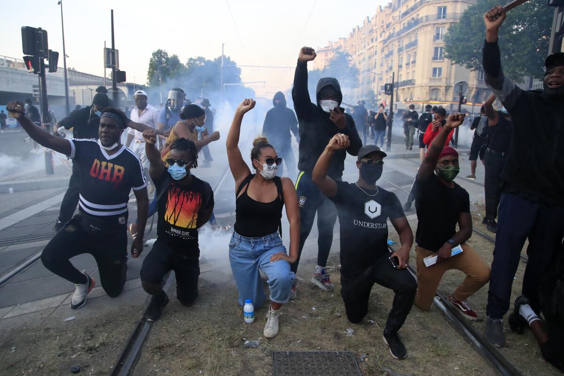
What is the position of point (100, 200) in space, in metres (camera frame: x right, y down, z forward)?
(-1.68, 0.12, 3.69)

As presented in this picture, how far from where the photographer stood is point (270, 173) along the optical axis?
10.8 ft

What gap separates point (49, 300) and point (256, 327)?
2005 mm

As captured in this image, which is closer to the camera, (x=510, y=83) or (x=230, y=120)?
(x=510, y=83)

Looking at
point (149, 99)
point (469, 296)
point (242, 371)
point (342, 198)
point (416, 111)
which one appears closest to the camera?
point (242, 371)

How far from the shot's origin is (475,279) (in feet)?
11.2

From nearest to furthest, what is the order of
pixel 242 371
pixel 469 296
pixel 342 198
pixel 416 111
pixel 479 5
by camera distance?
pixel 242 371
pixel 342 198
pixel 469 296
pixel 416 111
pixel 479 5

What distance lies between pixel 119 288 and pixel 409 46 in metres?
64.4

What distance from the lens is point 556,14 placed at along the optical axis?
480 centimetres

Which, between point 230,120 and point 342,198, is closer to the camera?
point 342,198

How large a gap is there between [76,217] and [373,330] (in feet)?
9.39

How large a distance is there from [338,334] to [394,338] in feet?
1.47

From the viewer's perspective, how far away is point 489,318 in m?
3.24

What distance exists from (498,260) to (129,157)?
3391 millimetres

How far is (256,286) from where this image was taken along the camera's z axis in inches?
138

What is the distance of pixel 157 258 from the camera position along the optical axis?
3475mm

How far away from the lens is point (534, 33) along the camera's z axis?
24422 millimetres

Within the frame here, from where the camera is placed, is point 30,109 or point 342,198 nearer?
point 342,198

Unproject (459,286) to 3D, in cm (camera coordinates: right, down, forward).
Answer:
(162, 90, 362)

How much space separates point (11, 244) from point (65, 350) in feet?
10.2

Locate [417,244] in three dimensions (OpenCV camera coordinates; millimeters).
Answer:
(1271, 526, 3727)

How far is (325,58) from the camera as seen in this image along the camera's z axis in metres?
35.8

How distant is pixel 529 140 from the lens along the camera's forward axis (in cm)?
301
